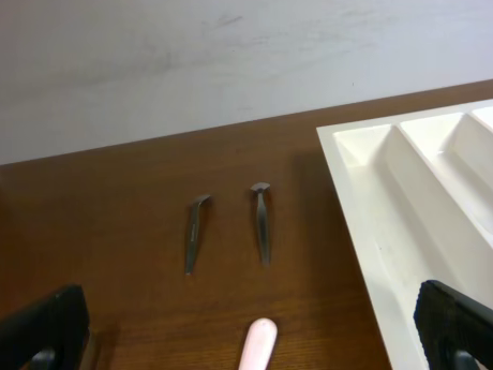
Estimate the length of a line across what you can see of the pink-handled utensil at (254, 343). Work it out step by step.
Physical size ≈ 1.9 cm
Opposite edges: (245, 341), (271, 349)
Size in the image = √((271 - 245)² + (349 - 341)²) = 27 px
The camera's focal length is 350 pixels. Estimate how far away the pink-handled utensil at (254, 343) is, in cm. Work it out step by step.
Depth = focal length · physical size / size in the image = 350 · 1.9 / 27 = 24.6 cm
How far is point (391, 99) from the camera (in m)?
0.584
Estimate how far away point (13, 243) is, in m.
0.431
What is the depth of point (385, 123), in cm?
41.6
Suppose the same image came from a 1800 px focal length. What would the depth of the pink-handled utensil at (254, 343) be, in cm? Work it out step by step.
Depth = focal length · physical size / size in the image = 1800 · 1.9 / 27 = 126.7 cm
